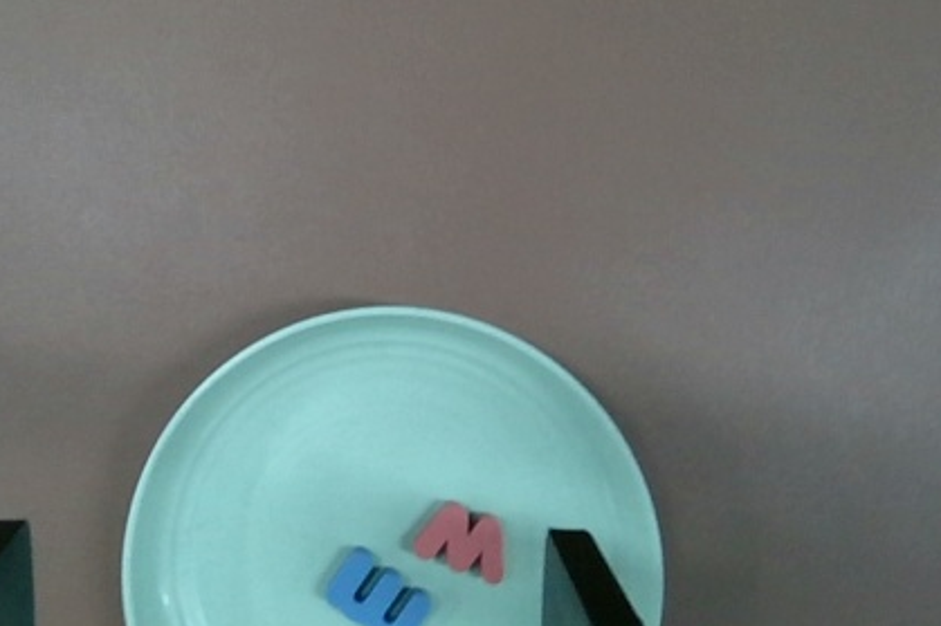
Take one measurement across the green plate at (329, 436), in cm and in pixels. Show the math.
Actual size ~ 19.7 cm
Edges: (126, 539), (659, 539)
Size in the image = 659 - 126 = 533 px
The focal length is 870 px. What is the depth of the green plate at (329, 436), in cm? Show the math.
Distance from the camera = focal length * actual size / size in the image = 870 * 19.7 / 533 = 32.2 cm
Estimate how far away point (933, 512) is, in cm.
34.2
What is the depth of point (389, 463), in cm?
34.4
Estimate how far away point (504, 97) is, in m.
0.356
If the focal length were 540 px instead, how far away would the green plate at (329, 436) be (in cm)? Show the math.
Distance from the camera = focal length * actual size / size in the image = 540 * 19.7 / 533 = 20.0 cm
